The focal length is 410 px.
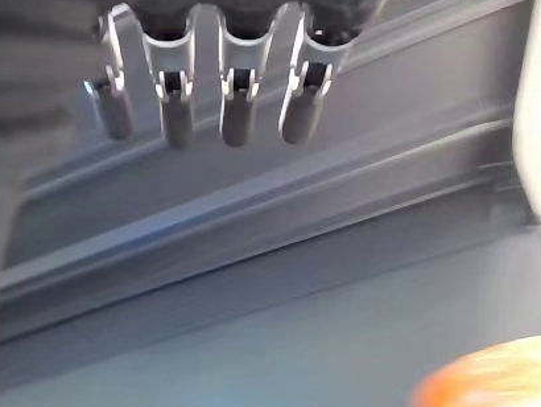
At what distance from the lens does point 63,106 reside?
66 mm

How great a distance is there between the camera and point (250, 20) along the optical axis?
0.124 meters

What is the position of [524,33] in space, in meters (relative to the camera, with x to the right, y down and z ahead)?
(0.179, -0.121, 0.335)

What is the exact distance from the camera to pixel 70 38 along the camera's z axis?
5.6 centimetres

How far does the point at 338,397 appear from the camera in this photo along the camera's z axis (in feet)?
1.046

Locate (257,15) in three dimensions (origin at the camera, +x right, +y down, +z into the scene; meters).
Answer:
(-0.004, -0.054, 0.121)

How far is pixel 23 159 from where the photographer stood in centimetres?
5.9

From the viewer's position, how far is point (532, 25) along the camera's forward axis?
333mm

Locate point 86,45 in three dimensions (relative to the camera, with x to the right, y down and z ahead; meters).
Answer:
(-0.027, -0.024, 0.060)

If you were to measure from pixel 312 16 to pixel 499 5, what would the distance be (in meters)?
0.258

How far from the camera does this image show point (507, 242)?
382 millimetres

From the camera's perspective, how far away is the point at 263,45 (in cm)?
14.4

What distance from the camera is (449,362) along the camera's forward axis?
32.1 cm
